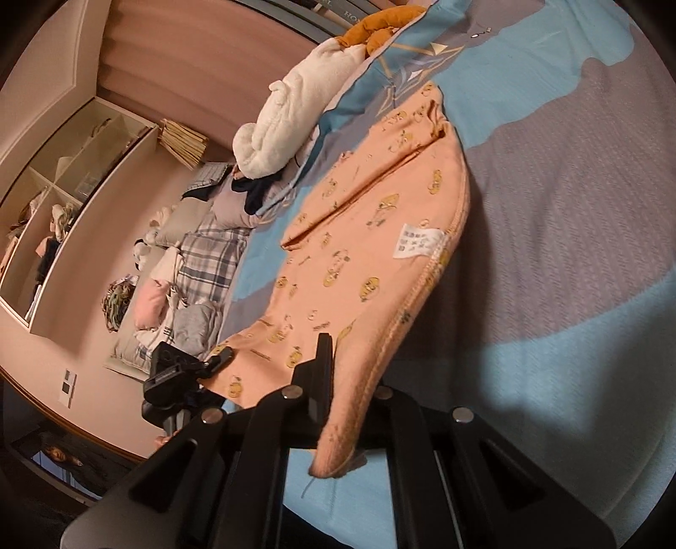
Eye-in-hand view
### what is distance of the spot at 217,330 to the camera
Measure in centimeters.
78.4 cm

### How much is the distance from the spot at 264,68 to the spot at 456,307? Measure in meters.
1.532 m

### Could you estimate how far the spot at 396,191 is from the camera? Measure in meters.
0.251 m

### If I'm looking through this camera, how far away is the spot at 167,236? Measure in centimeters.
126.4 cm

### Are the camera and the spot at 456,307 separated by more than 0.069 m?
yes

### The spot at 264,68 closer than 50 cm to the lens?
no

